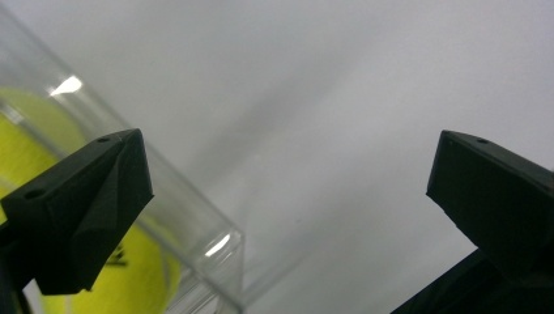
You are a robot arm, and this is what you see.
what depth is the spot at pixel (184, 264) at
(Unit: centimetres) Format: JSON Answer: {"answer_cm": 19.6}
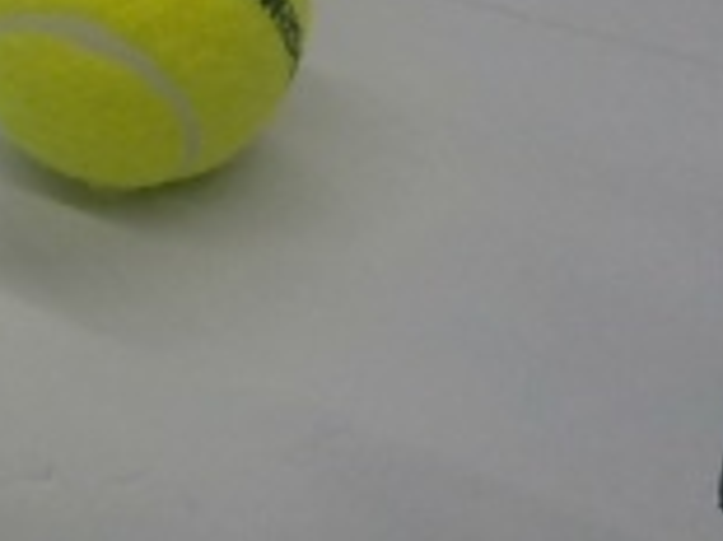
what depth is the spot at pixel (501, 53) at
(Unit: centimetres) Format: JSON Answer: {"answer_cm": 26.3}
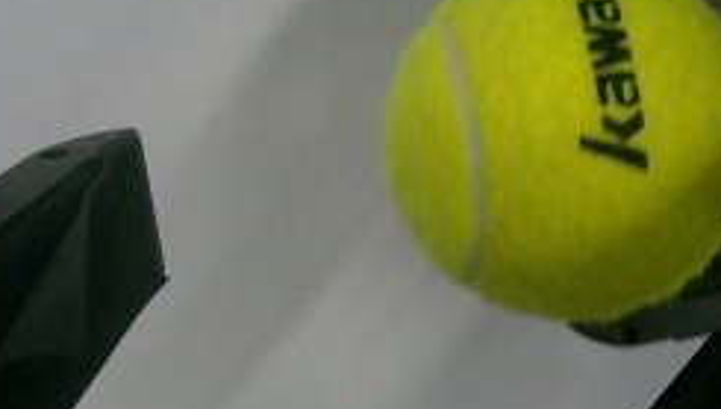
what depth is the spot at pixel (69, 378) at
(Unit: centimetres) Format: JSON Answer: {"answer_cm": 7.3}
